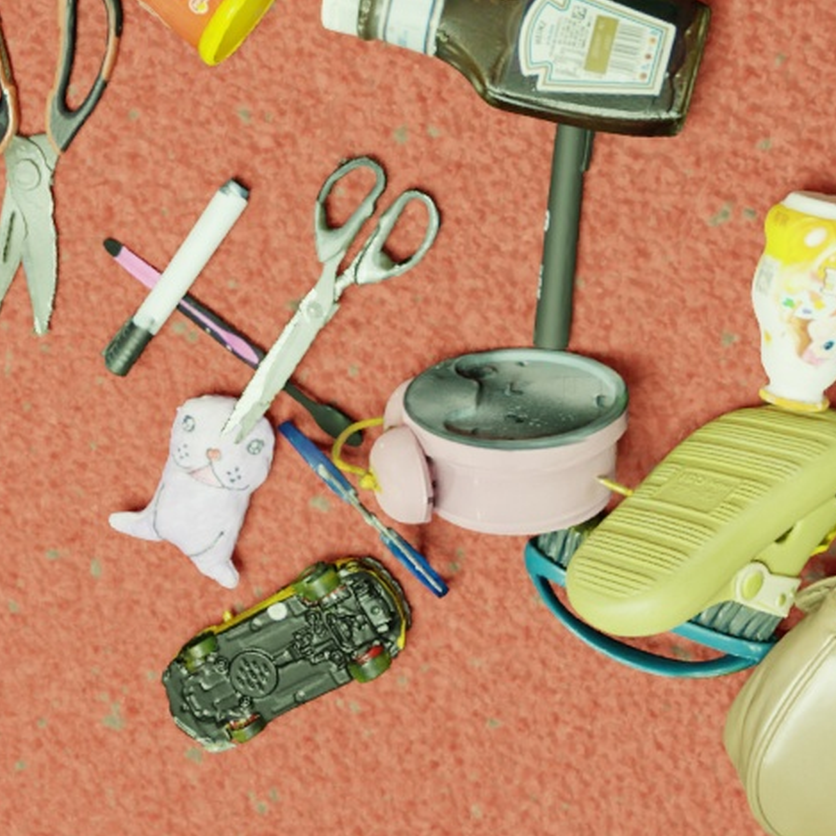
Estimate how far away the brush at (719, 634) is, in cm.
89.0
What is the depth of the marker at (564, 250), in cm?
87.6
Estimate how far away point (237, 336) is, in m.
0.928
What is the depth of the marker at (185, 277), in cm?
92.2
